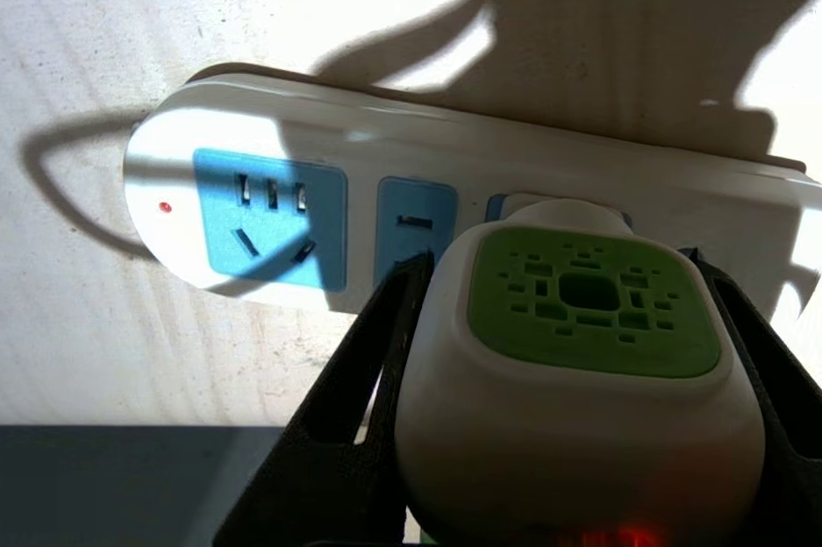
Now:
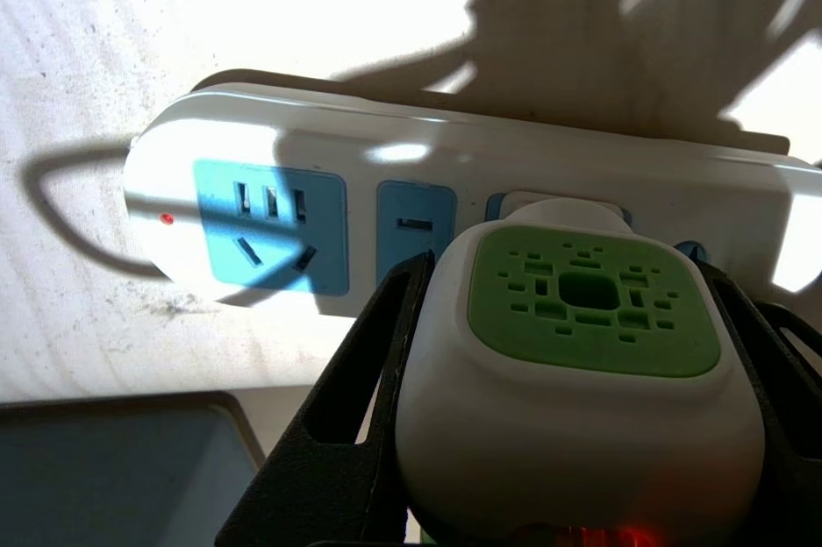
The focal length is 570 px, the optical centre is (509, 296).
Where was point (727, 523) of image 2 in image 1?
on the gripper
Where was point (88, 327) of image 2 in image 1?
[251, 374]
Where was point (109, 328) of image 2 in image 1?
[271, 376]
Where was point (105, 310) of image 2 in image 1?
[271, 361]
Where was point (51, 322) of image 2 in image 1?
[219, 368]
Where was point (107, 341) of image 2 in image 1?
[266, 387]
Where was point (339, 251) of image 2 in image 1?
moved
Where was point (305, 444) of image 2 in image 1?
on the gripper
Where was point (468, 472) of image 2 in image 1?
on the gripper
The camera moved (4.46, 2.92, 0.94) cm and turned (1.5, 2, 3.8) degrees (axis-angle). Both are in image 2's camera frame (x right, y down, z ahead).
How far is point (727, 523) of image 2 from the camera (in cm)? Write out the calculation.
Same point in image 1: it moves with the camera, so can't triangulate
Depth ≈ 7.7 cm
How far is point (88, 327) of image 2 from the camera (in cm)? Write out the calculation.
Same point in image 1: (251, 374)
Lens distortion: small
With the camera's turn undone = (251, 374) rotated by (-1.5, -2, -3.8) degrees = (232, 409)
Parallax in x = 232 - 88 = 144 px
Pixels from centre = 232 - 509 = -277 px
Depth = (focal length · move right - pixels from centre · move ahead) / parallax = (570 · 4.46 - (-277) · 0.94) / 144 = (2542.2 - (-260.38)) / 144 = 2802.58 / 144 = 19.5 cm
